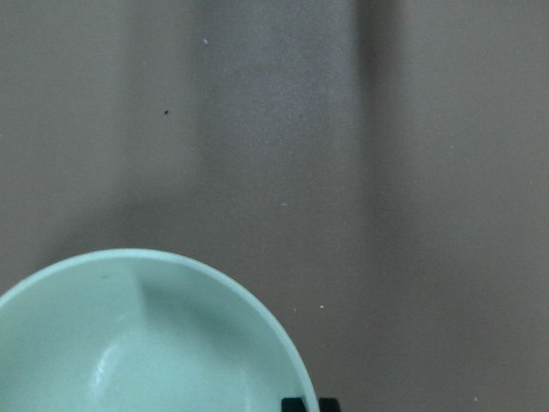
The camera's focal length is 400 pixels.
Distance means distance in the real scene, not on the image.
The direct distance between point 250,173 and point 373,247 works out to 7.1 cm.
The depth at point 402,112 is 20.4 cm.
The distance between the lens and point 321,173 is 20.0 cm.
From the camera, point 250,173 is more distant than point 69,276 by 3.5 cm.
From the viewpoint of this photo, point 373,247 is 19.5 cm away.
